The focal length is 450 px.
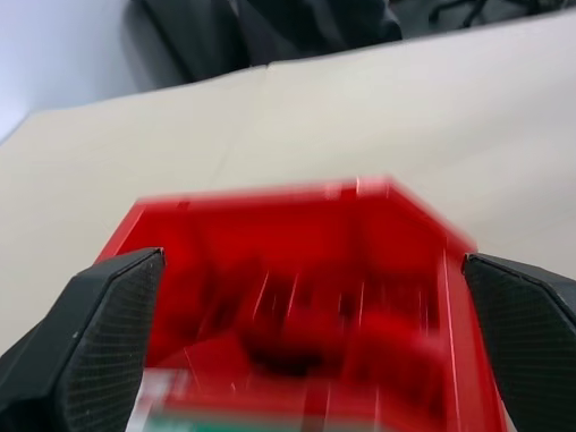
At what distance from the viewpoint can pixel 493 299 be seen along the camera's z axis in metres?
0.089

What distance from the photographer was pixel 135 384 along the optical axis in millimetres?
81

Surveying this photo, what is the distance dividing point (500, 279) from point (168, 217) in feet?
0.628

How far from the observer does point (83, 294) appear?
7.2 centimetres

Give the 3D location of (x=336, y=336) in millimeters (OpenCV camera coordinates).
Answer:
(22, 54, 198)

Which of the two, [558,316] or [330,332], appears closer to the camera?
[558,316]

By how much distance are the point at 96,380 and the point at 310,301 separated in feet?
0.549

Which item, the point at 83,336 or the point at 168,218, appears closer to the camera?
the point at 83,336

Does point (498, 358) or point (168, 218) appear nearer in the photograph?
point (498, 358)

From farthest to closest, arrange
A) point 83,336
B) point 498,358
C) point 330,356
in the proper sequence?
point 330,356 > point 498,358 > point 83,336

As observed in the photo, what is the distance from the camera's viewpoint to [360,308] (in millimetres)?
218

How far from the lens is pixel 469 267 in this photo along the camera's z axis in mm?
100

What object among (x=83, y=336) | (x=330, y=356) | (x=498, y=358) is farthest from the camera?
(x=330, y=356)

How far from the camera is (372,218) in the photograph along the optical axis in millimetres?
212

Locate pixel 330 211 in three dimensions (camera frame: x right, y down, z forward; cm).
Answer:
(2.0, -0.2, 21.7)

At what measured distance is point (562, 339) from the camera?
0.223 ft

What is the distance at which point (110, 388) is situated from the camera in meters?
0.069

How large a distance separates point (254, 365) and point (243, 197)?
8.5cm

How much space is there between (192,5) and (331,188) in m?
0.976

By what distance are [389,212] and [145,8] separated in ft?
2.906

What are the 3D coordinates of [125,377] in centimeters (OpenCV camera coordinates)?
(-2.8, 2.8, 7.5)

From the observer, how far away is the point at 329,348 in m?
0.199
